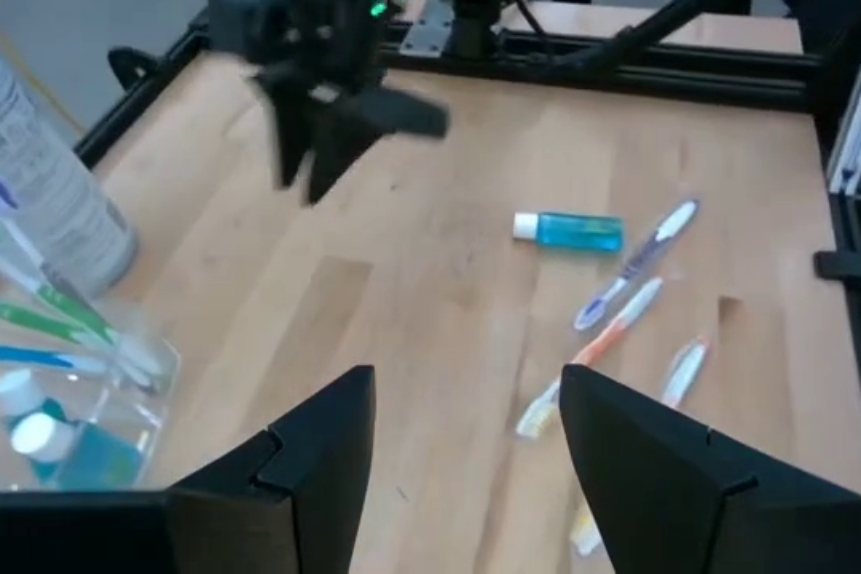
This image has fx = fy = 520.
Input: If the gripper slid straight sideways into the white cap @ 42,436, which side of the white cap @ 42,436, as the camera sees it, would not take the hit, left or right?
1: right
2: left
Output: 2: left
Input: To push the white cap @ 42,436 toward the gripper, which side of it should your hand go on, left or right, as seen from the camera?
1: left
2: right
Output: 1: left
